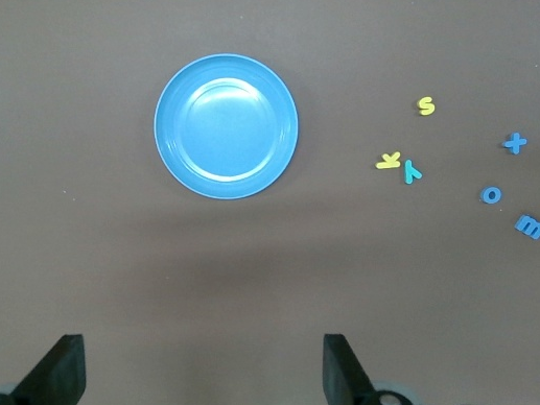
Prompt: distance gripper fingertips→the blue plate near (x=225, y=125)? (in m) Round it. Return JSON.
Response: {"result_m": 0.44}

